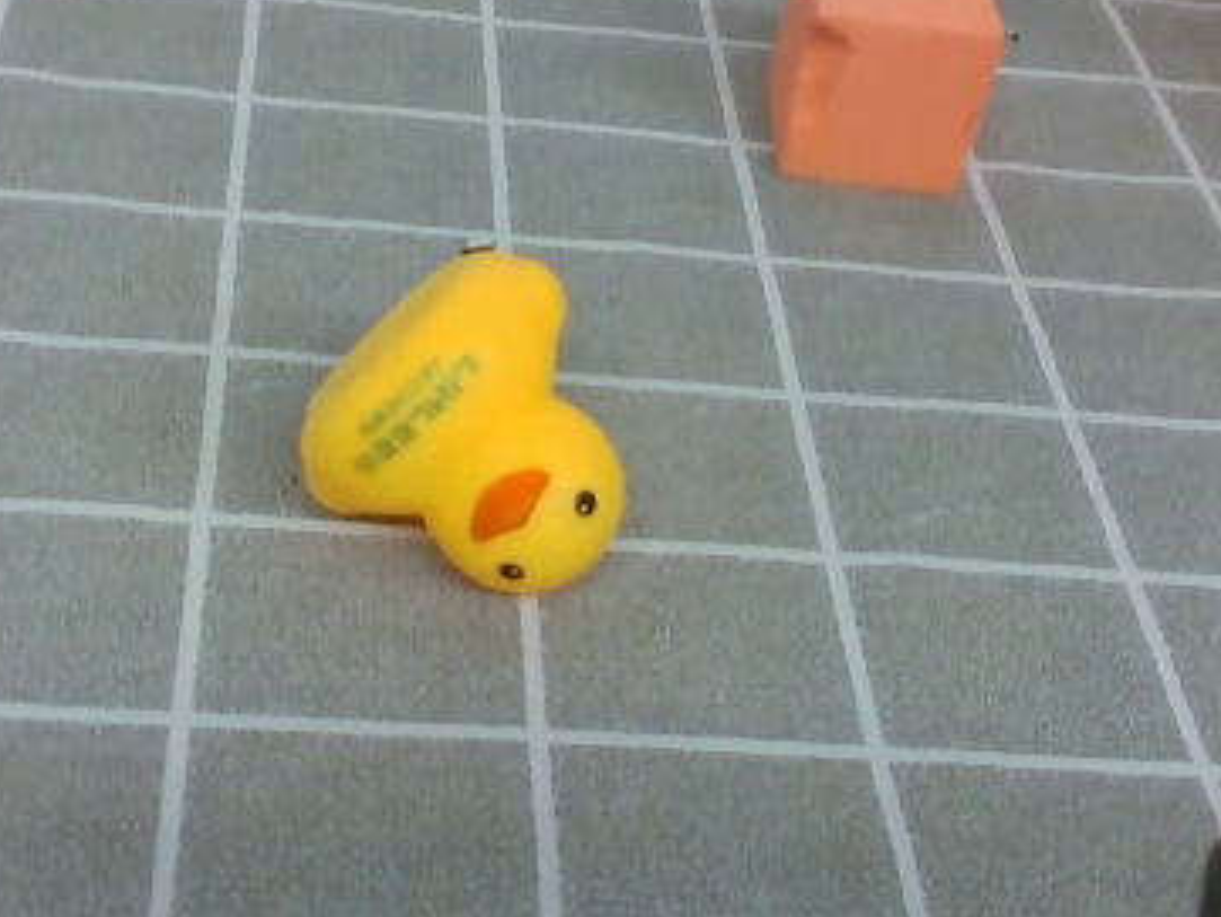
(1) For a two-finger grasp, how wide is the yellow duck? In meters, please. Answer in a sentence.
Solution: The width of the yellow duck is 0.045 meters.
